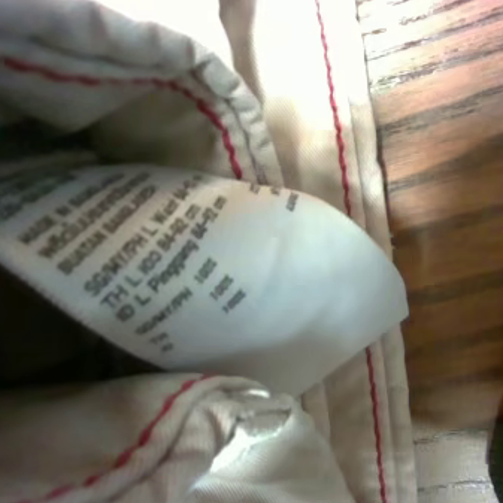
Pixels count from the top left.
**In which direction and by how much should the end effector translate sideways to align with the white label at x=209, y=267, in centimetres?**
left 1.2 cm

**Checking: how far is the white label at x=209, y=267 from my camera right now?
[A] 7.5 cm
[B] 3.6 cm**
[A] 7.5 cm

